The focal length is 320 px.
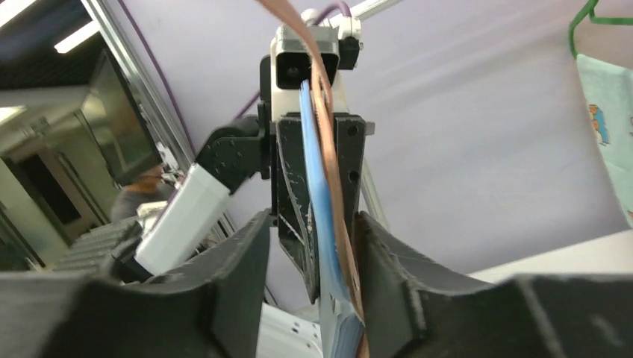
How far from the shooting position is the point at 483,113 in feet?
1.978

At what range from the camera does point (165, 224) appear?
392 mm

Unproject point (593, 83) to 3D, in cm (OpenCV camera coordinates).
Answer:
(41.8, -14.6, 48.0)

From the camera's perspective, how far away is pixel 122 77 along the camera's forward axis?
537 mm

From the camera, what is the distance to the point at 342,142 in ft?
0.749

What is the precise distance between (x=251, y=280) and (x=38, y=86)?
16.179 ft

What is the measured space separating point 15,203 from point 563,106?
5408 millimetres

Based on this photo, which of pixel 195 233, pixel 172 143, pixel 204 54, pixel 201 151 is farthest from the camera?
pixel 172 143

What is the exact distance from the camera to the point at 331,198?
0.402 ft

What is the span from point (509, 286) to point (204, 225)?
1.263 feet

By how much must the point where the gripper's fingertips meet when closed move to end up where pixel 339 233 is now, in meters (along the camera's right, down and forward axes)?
(0.011, 0.004, -0.025)

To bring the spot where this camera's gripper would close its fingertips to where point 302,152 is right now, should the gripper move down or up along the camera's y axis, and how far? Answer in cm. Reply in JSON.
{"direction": "up", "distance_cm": 3.6}

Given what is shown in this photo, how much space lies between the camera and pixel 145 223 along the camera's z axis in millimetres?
639

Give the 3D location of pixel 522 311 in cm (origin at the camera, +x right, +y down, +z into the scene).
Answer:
(2.2, 1.4, 3.4)

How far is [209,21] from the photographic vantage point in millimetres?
623

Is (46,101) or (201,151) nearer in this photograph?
(201,151)

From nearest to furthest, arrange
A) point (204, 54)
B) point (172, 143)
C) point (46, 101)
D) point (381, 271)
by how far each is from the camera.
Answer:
1. point (381, 271)
2. point (204, 54)
3. point (172, 143)
4. point (46, 101)

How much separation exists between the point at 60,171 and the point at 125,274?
4692mm

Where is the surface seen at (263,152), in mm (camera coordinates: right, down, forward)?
(-52, -28, 323)

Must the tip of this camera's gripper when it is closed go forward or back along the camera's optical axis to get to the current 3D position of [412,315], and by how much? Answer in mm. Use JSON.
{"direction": "back", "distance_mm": 89}

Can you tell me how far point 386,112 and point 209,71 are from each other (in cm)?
36.8

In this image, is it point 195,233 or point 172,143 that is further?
point 172,143

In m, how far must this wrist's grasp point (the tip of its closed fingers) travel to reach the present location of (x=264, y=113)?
0.187

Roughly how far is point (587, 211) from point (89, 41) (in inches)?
169.21

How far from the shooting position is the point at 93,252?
2.165ft

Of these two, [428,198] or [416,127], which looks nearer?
[416,127]

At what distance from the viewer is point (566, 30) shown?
21.17 inches
